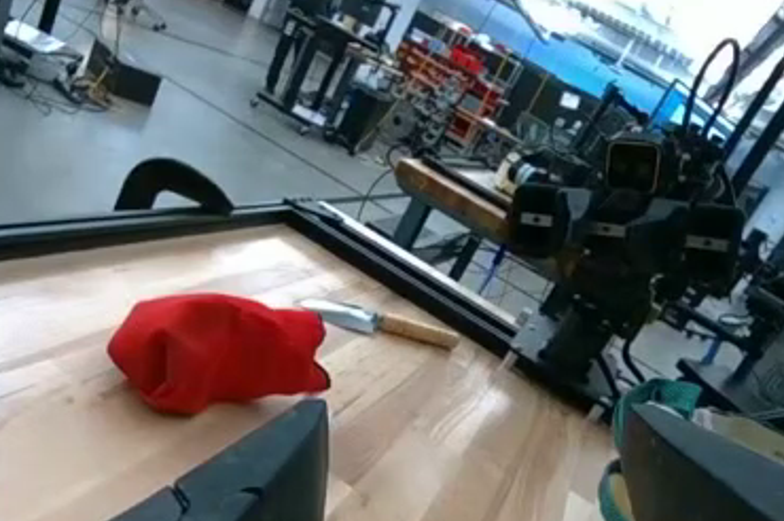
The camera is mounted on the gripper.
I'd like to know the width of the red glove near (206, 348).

65 millimeters

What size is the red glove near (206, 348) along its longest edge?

122 millimeters

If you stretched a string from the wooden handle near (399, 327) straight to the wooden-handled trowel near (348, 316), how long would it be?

60 millimeters

